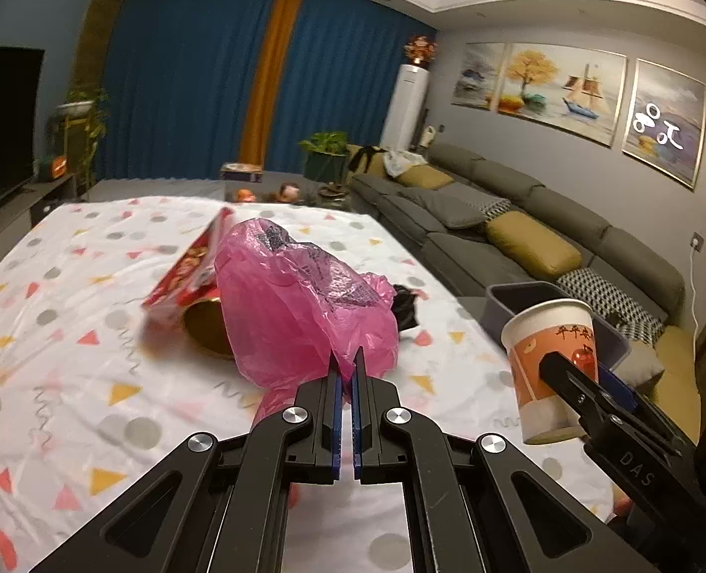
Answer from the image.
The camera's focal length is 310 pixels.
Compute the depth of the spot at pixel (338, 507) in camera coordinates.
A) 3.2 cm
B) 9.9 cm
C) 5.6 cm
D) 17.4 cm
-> D) 17.4 cm
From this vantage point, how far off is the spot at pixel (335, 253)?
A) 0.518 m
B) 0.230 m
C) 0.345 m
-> A) 0.518 m
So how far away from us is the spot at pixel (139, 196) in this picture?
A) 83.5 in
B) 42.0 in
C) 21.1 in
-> A) 83.5 in
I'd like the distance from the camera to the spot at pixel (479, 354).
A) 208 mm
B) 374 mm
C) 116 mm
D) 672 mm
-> B) 374 mm
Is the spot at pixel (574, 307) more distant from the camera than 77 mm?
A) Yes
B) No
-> A) Yes
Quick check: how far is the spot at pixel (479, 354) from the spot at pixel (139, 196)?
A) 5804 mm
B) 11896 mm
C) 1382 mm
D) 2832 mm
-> D) 2832 mm
